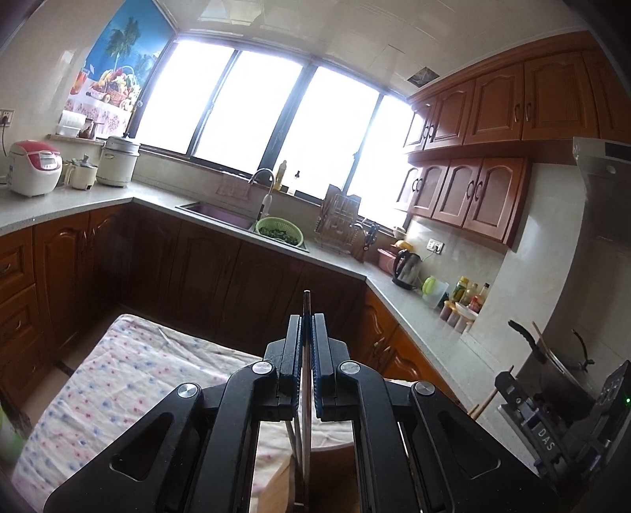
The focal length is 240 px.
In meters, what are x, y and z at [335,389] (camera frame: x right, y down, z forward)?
(0.011, 0.043, 0.072)

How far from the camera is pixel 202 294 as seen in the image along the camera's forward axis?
4.281ft

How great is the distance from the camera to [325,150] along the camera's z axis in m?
1.866

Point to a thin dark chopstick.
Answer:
[306,312]

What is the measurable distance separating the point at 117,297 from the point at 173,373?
4.355 feet

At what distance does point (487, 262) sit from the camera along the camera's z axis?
1.092 m

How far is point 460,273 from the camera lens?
1280mm

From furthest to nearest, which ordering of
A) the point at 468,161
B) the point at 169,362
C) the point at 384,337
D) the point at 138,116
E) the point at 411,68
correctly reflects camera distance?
1. the point at 138,116
2. the point at 411,68
3. the point at 468,161
4. the point at 384,337
5. the point at 169,362

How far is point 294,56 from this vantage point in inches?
61.06

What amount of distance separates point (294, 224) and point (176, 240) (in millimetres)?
837

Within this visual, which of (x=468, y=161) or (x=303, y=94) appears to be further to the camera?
(x=303, y=94)

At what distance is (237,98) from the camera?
1.663 meters

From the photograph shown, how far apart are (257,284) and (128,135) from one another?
1793 mm

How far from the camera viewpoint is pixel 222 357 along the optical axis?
0.433 m

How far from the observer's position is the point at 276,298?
134.7 cm

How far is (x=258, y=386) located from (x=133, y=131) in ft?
7.922

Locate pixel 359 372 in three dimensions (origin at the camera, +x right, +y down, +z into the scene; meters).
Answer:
(0.019, 0.039, 0.076)

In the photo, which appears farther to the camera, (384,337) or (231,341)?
(231,341)
